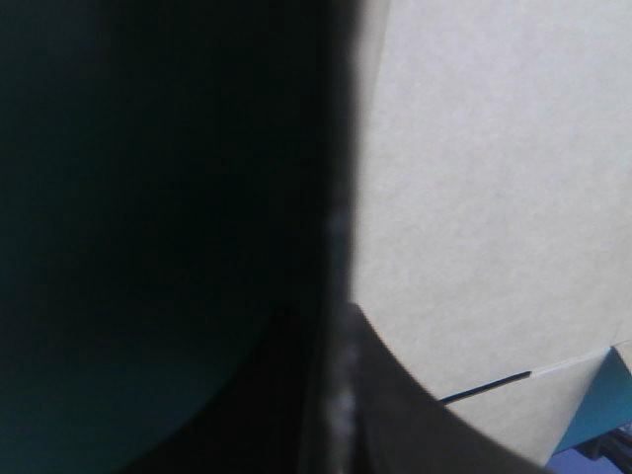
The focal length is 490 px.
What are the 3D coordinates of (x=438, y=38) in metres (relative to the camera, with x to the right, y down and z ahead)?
(0.033, -0.046, 0.130)

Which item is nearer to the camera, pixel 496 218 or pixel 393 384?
pixel 393 384

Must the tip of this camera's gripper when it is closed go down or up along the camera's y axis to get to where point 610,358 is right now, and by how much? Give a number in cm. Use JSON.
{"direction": "down", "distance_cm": 4.7}

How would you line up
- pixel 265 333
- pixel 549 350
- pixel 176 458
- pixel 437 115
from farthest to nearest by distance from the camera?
pixel 549 350
pixel 437 115
pixel 265 333
pixel 176 458

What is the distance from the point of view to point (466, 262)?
0.176 meters

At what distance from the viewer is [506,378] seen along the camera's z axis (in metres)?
0.224

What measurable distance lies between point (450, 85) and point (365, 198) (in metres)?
0.040

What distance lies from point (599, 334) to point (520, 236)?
0.105m

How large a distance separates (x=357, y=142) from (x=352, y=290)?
50 millimetres

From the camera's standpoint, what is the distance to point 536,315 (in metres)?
0.212

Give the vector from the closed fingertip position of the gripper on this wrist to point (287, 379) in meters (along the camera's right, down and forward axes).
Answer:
(-0.006, -0.003, -0.037)

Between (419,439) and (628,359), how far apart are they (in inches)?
10.54

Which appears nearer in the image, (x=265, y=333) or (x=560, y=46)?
(x=265, y=333)

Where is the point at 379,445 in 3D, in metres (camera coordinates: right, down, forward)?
(0.009, 0.030, 0.063)

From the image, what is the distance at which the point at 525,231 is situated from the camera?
183 mm

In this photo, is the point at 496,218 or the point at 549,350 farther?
the point at 549,350

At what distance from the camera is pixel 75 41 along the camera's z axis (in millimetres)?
92

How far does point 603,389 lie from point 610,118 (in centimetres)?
17.6

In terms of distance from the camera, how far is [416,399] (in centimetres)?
7.6

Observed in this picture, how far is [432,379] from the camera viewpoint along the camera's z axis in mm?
197

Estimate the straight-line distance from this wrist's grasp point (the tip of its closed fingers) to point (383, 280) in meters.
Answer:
0.047

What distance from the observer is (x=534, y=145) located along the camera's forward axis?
16.4cm

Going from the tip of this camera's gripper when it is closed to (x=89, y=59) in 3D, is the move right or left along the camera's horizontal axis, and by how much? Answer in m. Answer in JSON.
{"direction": "left", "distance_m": 0.044}

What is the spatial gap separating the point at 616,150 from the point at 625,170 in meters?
0.014

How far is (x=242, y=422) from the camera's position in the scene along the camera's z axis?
0.232 feet

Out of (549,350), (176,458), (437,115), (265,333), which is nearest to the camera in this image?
(176,458)

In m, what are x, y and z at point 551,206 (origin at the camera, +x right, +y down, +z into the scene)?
(0.089, -0.002, 0.183)
